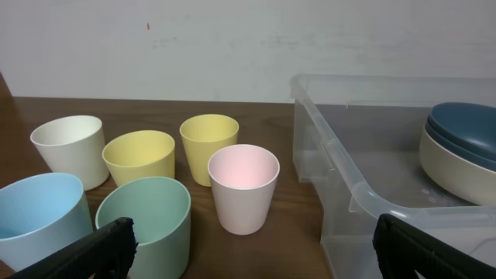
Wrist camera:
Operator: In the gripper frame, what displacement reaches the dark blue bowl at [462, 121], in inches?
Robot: The gripper should go 11.1 inches to the right, 2.0 inches down and 9.3 inches forward.
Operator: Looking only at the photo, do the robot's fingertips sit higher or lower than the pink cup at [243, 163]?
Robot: In the photo, the robot's fingertips appear lower than the pink cup at [243, 163].
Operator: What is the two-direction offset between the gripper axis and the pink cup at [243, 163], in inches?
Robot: The alignment correction needed for the pink cup at [243, 163] in the gripper's frame is 0.3 inches to the left and 3.4 inches down.
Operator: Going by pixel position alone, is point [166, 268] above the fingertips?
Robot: No.
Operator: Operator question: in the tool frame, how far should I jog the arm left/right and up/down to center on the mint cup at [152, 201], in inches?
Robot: To line the gripper up with the mint cup at [152, 201] in its own frame, it should move 3.8 inches to the left and 3.7 inches down.
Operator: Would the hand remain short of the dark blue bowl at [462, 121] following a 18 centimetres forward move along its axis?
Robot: yes
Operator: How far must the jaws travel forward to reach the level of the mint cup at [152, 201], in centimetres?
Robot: Estimated 12.9 centimetres.
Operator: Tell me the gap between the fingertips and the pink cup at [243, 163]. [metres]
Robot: About 0.209 metres from the pink cup at [243, 163].
